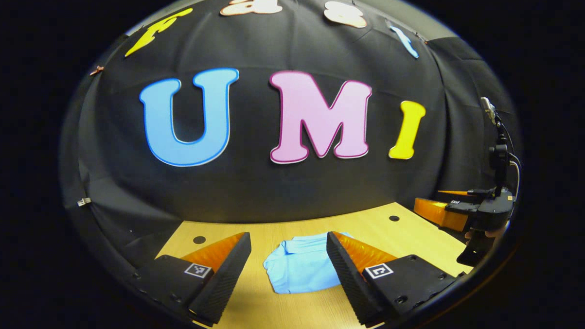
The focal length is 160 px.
1. What depth would a depth sensor at the camera report for the point at (225, 183)?
~17.7 inches.
2. Which has more distance from the camera: the point at (388, 107) or the point at (347, 217)?
The point at (347, 217).
3. Report the depth value at the point at (193, 216).
~20.2 inches.
